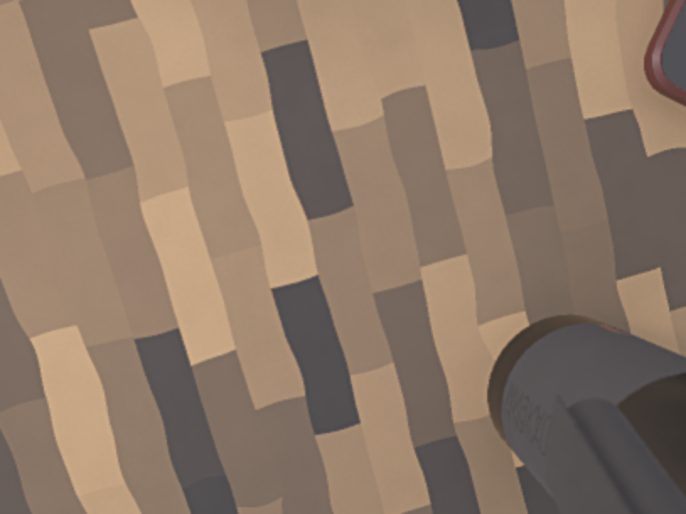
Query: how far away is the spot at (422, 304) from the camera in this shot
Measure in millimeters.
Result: 219 mm
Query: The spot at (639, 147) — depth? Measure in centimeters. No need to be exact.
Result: 22 cm
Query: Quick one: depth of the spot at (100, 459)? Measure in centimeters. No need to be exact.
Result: 21 cm
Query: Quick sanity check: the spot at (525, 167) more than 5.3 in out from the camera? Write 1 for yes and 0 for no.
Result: 1
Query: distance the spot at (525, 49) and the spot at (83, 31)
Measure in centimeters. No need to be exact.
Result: 13 cm
